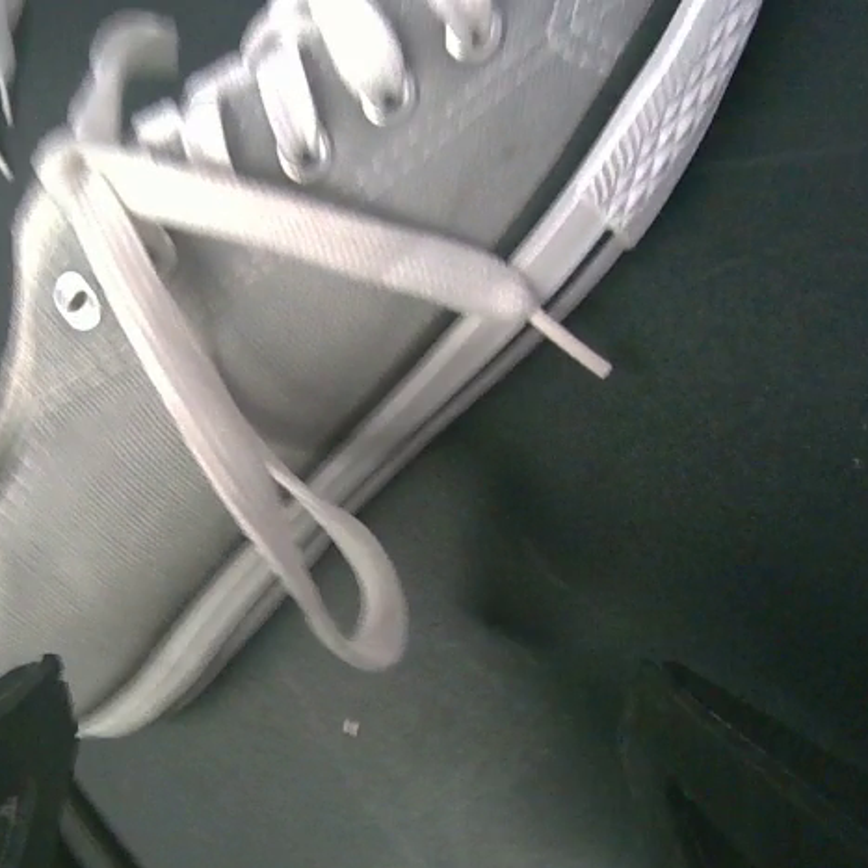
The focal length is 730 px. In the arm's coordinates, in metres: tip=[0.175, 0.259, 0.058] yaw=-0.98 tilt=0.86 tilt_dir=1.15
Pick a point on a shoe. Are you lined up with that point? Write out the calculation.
Shoe: pixel (283, 270)
Where the gripper would land if lowered straight down: (496, 679)
Offset right in the picture ≈ -0.017 m
Offset up in the picture ≈ 0.070 m
Picture right, in the arm's axes = (cos(yaw), sin(yaw)) = (cos(-0.98), sin(-0.98)) = (0.557, -0.830)
Picture up, in the arm's axes = (-sin(yaw), cos(yaw)) = (0.830, 0.557)
Move = offset right × picture right + offset up × picture up = -0.017 × (0.557, -0.830) + 0.070 × (0.830, 0.557) = (0.049, 0.053) m
New position = tip + move = (0.175, 0.259) + (0.049, 0.053) = (0.224, 0.312) m
Distance to move = √(0.049² + 0.053²) = 0.072 m
Lined up (within 0.02 m)? 0.072 ≥ 0.02, so no
